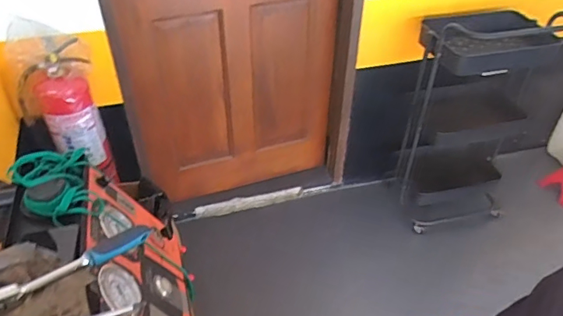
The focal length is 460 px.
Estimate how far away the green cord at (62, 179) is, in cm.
64.2
